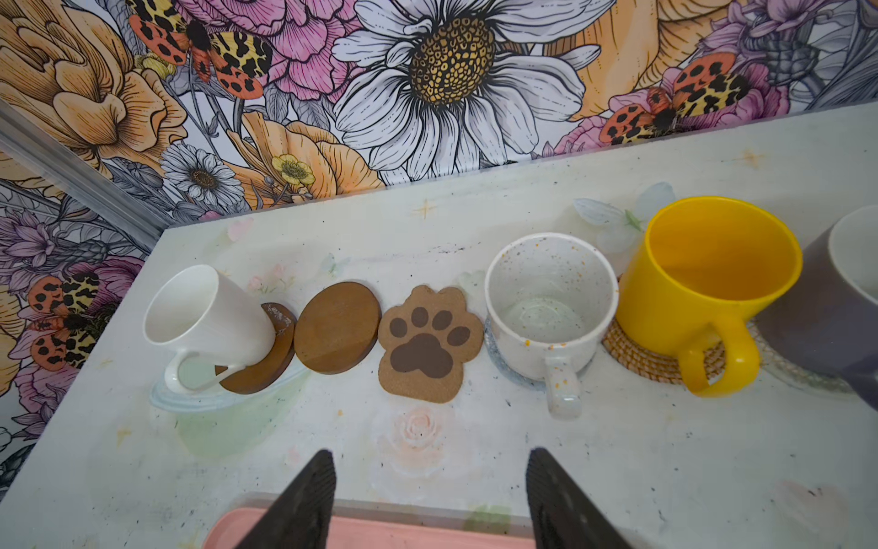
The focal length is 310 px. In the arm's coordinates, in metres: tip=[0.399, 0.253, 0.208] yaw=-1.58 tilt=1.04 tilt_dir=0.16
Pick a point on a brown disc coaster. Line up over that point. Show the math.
Brown disc coaster: pixel (257, 376)
Where the gripper would land: (491, 483)
Gap right in the image ≈ -0.258 m
Gap up in the image ≈ 0.104 m
Image right, in the arm's axes = (cos(yaw), sin(yaw)) = (cos(-1.58), sin(-1.58)) = (-0.009, -1.000)
Image up, in the arm's axes = (-sin(yaw), cos(yaw)) = (1.000, -0.009)
Move = gap right × image right + gap up × image up = -0.258 × (-0.009, -1.000) + 0.104 × (1.000, -0.009) = (0.106, 0.257) m
New position = tip + move = (0.399, 0.253) + (0.106, 0.257) = (0.505, 0.510) m
Length of the move = √(0.106² + 0.257²) = 0.278 m
Already lined up (within 0.02 m)? 0.278 ≥ 0.02, so no
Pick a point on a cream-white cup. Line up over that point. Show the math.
Cream-white cup: pixel (550, 279)
Where the gripper would land: (491, 483)
Gap right in the image ≈ 0.074 m
Gap up in the image ≈ 0.148 m
Image right, in the arm's axes = (cos(yaw), sin(yaw)) = (cos(-1.58), sin(-1.58)) = (-0.009, -1.000)
Image up, in the arm's axes = (-sin(yaw), cos(yaw)) = (1.000, -0.009)
Move = gap right × image right + gap up × image up = 0.074 × (-0.009, -1.000) + 0.148 × (1.000, -0.009) = (0.147, -0.075) m
New position = tip + move = (0.399, 0.253) + (0.147, -0.075) = (0.546, 0.178) m
Length of the move = √(0.147² + (-0.075)²) = 0.165 m
Already lined up (within 0.02 m)? 0.165 ≥ 0.02, so no
